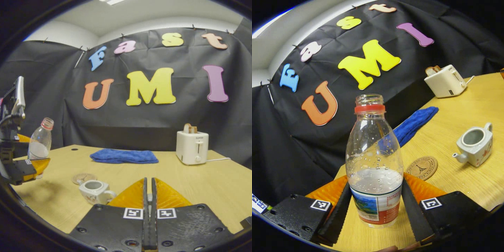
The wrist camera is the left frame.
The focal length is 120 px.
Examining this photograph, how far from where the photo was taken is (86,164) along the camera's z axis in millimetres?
526

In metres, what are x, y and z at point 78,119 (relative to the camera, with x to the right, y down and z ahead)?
(-0.462, -0.074, 1.018)

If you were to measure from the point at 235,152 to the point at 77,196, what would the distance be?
890 mm

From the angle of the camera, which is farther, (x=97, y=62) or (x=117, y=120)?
(x=97, y=62)

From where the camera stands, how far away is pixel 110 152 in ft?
2.208

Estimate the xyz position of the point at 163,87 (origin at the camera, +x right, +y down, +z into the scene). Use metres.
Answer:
(0.255, -0.322, 0.739)

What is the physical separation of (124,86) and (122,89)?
0.111 ft

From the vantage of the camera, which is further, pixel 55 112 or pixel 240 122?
pixel 55 112

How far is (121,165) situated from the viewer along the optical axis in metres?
0.523

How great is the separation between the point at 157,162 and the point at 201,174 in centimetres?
24.6

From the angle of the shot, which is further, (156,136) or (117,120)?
(117,120)

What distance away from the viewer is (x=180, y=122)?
0.680m

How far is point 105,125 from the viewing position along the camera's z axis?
925 mm

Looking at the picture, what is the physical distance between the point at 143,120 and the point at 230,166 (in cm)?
64.8

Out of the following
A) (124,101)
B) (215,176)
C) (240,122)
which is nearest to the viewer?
(215,176)

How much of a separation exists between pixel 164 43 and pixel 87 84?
2.984ft

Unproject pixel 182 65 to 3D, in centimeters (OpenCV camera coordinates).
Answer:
(39.6, -53.9, 66.3)

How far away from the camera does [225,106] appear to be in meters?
0.497

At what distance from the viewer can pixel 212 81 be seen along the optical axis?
0.518 m

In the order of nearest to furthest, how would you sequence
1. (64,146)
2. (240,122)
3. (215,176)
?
(215,176), (240,122), (64,146)

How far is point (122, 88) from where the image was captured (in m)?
0.907

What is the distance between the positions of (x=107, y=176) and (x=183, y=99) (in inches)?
26.63

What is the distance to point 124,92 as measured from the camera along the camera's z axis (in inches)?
35.25
